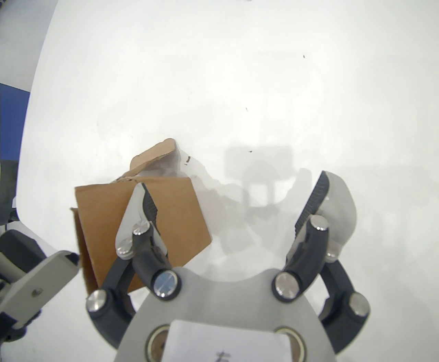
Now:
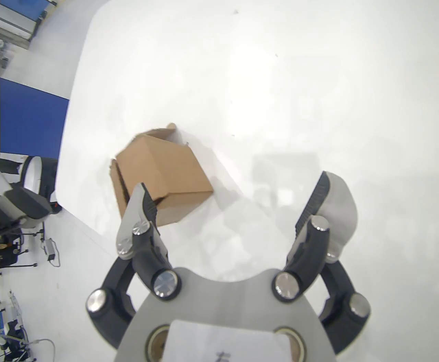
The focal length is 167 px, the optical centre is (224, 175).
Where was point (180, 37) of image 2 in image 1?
[176, 21]
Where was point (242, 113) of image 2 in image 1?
[264, 121]
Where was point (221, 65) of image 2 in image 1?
[232, 59]
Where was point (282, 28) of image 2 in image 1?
[311, 22]
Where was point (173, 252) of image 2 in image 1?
hidden
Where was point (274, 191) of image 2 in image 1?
hidden
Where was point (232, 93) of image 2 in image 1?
[249, 96]
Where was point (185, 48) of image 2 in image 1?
[183, 35]
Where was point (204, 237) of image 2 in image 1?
[218, 272]
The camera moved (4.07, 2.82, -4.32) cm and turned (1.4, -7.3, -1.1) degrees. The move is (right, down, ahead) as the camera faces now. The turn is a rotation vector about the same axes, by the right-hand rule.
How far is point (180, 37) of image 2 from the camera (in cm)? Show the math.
Match in image 1: (176, 21)
Lens distortion: too large to triangulate
Depth ≈ 27.3 cm
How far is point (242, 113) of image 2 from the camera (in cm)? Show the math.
Match in image 1: (264, 121)
Lens distortion: small
Without the rotation = (264, 121) rotated by (-1.4, 7.3, 1.1) degrees = (288, 124)
Shift in x = 288 - 242 = 46 px
Pixels from centre = 288 - 224 = 64 px
Depth = (focal length × move right - pixels from centre × move ahead) / shift = (167 × 4.07 - 64 × (-4.32)) / 46 = (679.69 - (-276.48)) / 46 = 956.17 / 46 = 20.8 cm
